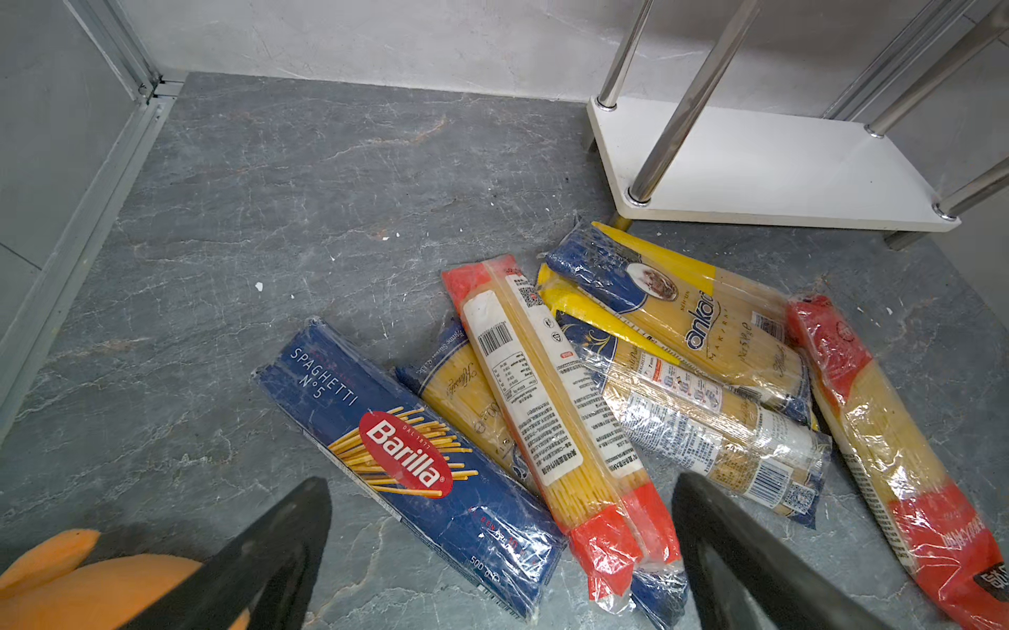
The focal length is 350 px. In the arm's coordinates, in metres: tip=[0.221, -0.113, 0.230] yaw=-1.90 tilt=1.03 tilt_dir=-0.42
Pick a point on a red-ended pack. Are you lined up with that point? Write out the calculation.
Red-ended pack: at (895, 460)
Where the gripper would land if it went straight down: (465, 521)
Offset right in the image ≈ 0.392 m
Offset up in the image ≈ 0.042 m
Image right, in the arm's axes = (cos(yaw), sin(yaw)) = (cos(-1.90), sin(-1.90)) = (-0.323, -0.946)
Image up, in the arm's axes = (-sin(yaw), cos(yaw)) = (0.946, -0.323)
Move = offset right × image right + offset up × image up = 0.392 × (-0.323, -0.946) + 0.042 × (0.946, -0.323) = (-0.087, -0.384) m
Target = tip + move = (0.221, -0.113) + (-0.087, -0.384) = (0.134, -0.497) m
Distance to move = √((-0.087)² + (-0.384)²) = 0.394 m
Lined up (within 0.02 m)? 0.394 ≥ 0.02, so no
